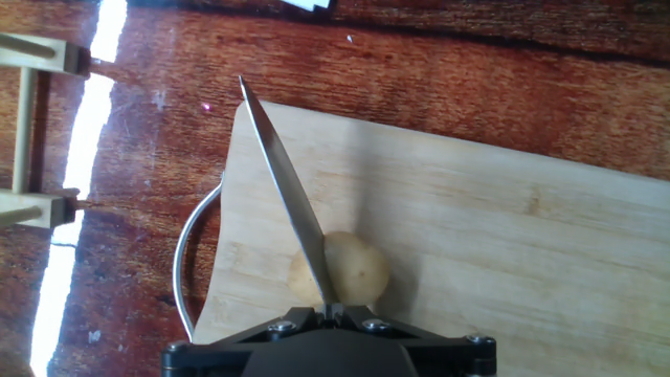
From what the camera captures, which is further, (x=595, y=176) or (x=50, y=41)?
(x=50, y=41)

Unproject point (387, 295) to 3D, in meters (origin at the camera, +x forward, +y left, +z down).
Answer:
(0.318, -0.033, 0.075)

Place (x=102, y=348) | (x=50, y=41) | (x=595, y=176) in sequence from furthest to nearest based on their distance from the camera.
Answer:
1. (x=102, y=348)
2. (x=50, y=41)
3. (x=595, y=176)

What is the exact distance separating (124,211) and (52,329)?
0.11 m

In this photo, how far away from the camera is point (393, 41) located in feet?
1.06

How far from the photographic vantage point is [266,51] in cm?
33.1

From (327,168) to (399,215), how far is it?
0.06 m

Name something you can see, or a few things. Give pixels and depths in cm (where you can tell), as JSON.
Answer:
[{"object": "potato", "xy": [354, 268], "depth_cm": 27.5}, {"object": "blade", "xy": [285, 183]}]

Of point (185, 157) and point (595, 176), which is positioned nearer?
point (595, 176)

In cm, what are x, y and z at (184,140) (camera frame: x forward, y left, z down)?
(33.9, 11.0, -3.1)

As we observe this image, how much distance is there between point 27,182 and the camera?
0.34m

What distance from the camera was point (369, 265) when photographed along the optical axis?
280 mm

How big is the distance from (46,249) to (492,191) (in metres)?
0.32

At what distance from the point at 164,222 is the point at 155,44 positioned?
0.13m

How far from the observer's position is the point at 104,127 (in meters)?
0.34

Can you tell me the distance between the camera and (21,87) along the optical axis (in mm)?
333

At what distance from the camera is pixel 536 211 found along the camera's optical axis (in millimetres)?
307

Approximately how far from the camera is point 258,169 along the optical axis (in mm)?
319
